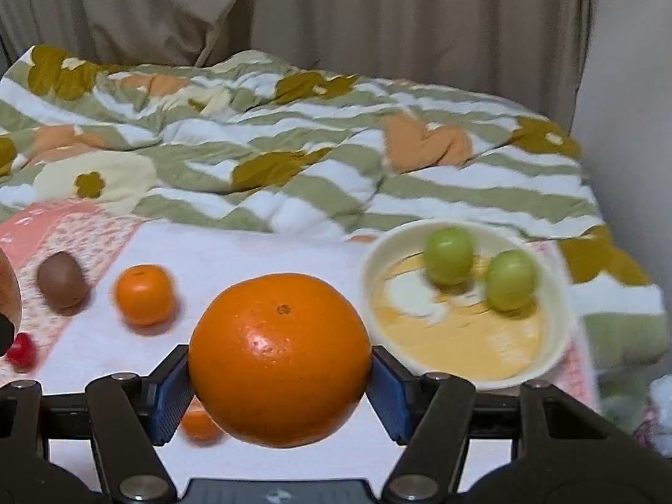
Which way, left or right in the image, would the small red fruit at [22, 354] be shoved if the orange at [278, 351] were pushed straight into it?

left

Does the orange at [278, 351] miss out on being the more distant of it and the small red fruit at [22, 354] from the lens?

yes

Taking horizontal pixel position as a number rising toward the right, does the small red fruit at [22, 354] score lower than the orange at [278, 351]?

yes

